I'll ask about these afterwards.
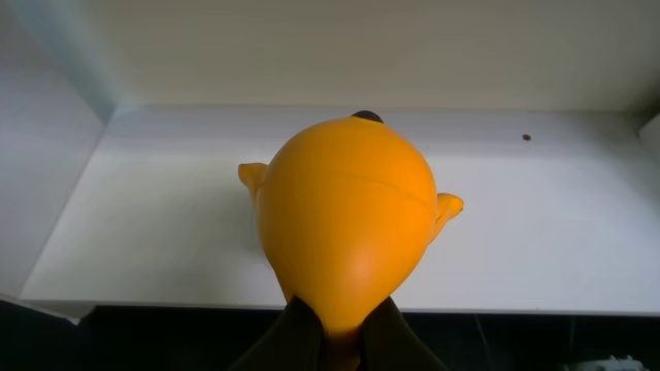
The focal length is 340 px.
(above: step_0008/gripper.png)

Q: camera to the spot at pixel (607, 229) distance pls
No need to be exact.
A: 0.27 m
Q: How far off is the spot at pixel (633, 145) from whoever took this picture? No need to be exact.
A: 0.32 m
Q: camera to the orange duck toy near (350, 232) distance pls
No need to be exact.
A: 0.08 m
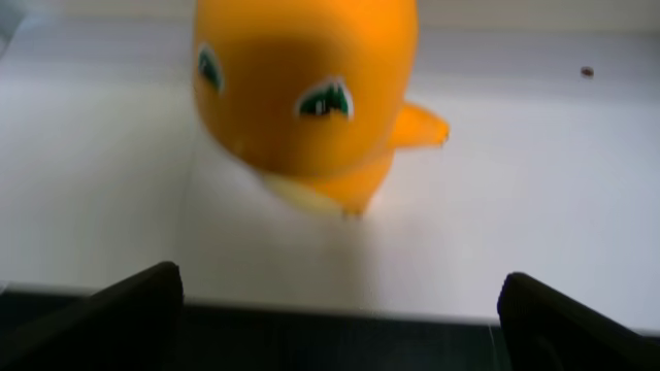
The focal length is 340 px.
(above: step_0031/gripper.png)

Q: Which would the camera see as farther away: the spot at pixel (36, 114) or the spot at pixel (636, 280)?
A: the spot at pixel (36, 114)
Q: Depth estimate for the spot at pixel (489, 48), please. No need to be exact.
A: 0.24 m
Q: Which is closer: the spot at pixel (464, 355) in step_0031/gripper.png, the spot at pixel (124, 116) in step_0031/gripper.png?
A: the spot at pixel (464, 355) in step_0031/gripper.png
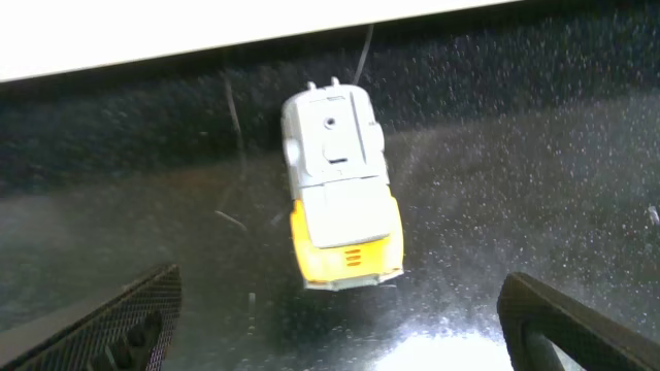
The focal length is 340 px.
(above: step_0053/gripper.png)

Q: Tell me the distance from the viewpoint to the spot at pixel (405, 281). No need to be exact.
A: 0.21 m
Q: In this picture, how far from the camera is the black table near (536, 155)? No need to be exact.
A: 0.23 m
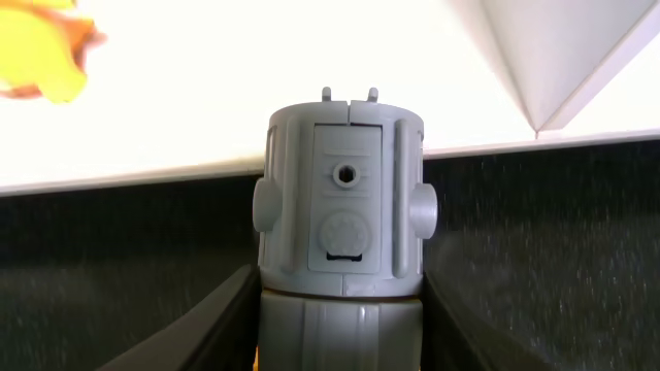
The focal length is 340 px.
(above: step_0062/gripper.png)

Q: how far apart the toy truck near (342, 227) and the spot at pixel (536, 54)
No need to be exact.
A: 0.15 m
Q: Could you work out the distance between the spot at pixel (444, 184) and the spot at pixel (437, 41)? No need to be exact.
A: 0.11 m
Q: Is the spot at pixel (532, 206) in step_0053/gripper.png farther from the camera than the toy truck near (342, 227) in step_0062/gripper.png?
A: yes
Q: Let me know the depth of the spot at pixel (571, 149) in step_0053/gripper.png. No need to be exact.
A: 0.23 m
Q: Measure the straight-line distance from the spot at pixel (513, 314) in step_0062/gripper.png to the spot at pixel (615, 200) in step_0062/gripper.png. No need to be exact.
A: 0.12 m
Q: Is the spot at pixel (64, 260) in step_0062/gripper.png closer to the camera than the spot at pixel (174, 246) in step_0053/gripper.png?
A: no
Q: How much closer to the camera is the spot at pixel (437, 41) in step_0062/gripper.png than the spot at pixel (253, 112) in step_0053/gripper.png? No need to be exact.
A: 0.04 m
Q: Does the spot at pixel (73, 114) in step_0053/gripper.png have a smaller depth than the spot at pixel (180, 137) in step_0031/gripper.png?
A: no
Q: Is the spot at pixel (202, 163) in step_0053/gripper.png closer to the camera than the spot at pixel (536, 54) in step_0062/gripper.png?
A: no
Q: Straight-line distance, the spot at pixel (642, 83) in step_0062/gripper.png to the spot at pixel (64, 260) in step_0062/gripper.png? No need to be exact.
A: 0.40 m
